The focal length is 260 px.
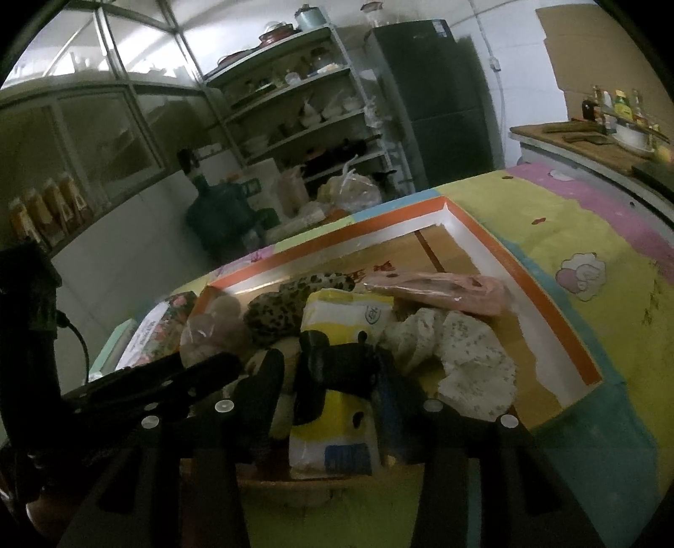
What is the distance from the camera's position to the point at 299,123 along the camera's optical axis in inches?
64.06

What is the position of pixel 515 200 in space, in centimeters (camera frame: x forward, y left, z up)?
(24.2, -22.2, 10.6)

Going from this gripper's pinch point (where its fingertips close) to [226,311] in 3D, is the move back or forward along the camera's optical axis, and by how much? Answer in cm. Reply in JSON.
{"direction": "forward", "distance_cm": 5.4}

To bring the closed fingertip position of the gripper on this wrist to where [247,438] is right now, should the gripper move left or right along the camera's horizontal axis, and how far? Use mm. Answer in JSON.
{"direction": "left", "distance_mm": 27}

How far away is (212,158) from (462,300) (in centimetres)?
160.7

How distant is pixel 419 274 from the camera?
172 millimetres

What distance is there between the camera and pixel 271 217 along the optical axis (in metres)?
1.20

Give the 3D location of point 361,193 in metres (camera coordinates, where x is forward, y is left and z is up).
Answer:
(0.971, -0.118, 0.371)

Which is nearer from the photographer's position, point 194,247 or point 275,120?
point 194,247

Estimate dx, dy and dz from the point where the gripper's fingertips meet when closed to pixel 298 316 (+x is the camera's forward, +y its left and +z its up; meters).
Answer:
(0.046, 0.023, 0.017)

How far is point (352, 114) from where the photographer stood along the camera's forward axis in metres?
1.50

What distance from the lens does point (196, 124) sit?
136.9 cm

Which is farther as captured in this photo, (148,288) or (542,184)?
(148,288)

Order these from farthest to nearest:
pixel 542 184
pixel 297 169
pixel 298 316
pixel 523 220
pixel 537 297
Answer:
pixel 297 169, pixel 542 184, pixel 523 220, pixel 298 316, pixel 537 297

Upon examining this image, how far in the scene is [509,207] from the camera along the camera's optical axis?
0.774ft

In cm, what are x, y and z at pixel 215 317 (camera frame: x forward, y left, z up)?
(17.4, 8.4, -2.1)

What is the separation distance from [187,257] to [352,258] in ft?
2.78

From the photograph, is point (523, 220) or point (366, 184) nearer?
point (523, 220)

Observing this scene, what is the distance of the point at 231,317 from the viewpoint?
0.591 feet

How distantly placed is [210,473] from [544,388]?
157 mm

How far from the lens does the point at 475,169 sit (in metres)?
1.59

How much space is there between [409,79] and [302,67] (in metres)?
0.89

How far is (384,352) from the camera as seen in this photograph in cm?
11.3

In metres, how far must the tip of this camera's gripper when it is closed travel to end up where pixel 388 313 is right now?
0.04

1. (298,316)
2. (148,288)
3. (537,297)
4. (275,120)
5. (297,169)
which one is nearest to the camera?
(537,297)

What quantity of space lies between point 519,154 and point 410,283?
6.476 feet

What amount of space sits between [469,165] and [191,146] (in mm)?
1912
